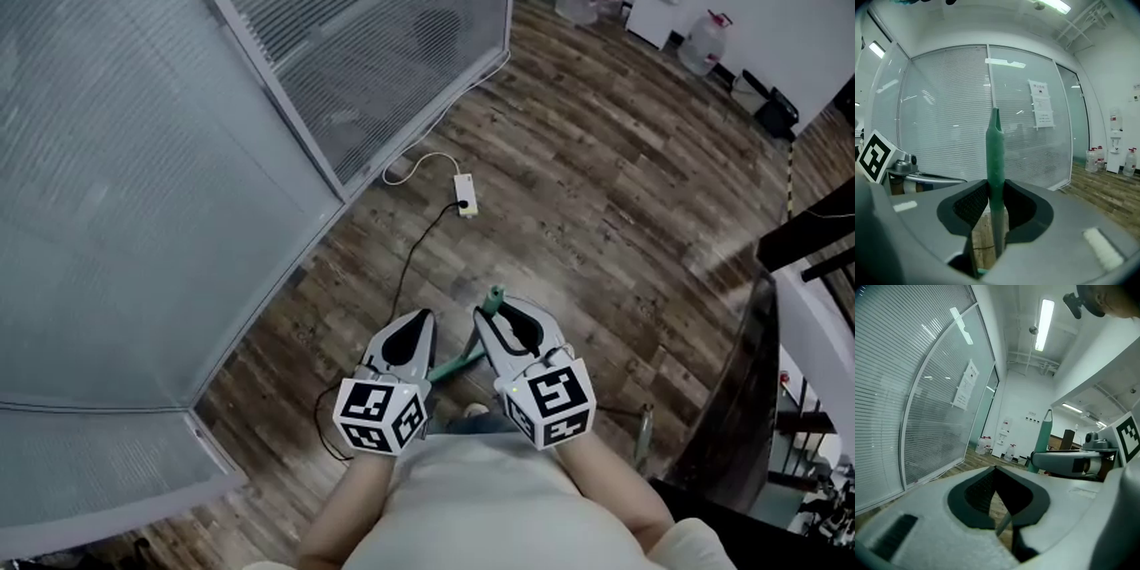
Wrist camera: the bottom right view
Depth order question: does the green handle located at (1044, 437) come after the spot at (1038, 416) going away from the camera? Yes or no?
No
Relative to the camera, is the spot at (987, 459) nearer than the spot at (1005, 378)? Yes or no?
Yes
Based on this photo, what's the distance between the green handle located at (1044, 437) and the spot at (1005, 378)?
3.20 m
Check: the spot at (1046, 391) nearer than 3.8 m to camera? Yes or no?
Yes
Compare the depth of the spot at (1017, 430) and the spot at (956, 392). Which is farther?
The spot at (1017, 430)
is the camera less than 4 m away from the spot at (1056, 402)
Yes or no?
Yes
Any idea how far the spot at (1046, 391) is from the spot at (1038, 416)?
0.99 m
